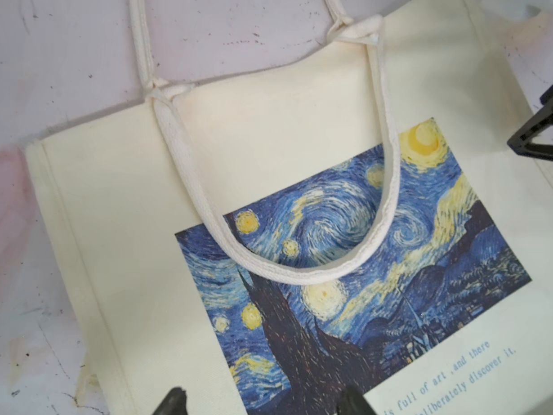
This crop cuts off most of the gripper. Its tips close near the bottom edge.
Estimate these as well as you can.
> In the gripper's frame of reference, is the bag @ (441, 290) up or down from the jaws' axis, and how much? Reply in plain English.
It's 2.5 inches down in the gripper's frame.
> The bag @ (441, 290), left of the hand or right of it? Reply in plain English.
I'd say right.
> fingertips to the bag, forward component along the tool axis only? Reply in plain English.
5.5 inches more.
